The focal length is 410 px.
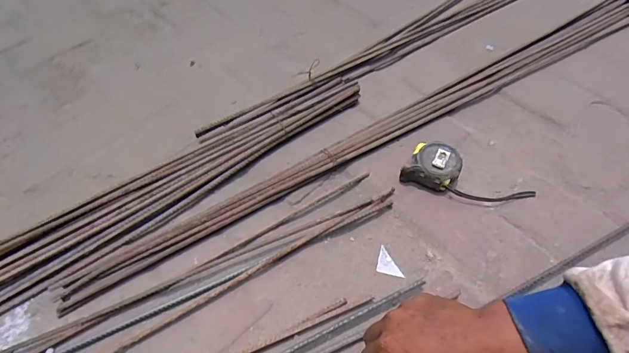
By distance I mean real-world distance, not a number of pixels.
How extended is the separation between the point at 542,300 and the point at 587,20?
0.70 meters

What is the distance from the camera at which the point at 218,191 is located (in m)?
0.65

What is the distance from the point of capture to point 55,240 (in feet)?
1.91

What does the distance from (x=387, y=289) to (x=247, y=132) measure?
1.088ft

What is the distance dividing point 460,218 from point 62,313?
56.7cm

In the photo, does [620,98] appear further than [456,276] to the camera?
Yes

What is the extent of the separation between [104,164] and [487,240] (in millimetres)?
622

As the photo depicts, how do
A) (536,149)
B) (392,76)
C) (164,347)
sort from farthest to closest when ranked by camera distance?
1. (392,76)
2. (536,149)
3. (164,347)

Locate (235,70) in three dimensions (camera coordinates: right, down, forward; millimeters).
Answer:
(-160, -214, 825)

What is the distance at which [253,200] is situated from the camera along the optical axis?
0.61 metres

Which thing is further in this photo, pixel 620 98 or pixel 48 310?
pixel 620 98

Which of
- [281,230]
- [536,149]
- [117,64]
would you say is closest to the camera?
[281,230]

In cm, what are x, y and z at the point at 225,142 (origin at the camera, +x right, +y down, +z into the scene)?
(-14.7, -5.6, 67.2)

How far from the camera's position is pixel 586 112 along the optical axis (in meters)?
0.69

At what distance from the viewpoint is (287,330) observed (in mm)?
520

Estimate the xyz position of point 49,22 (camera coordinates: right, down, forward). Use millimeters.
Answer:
(-604, -351, 931)

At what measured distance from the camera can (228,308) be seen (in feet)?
1.78

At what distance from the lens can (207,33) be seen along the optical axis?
89.6 centimetres

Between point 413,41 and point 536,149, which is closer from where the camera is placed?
point 536,149

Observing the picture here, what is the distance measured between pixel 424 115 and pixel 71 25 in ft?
2.63

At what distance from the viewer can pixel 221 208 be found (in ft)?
1.97

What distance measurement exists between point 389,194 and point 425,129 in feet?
0.47

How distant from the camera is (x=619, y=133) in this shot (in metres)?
0.66
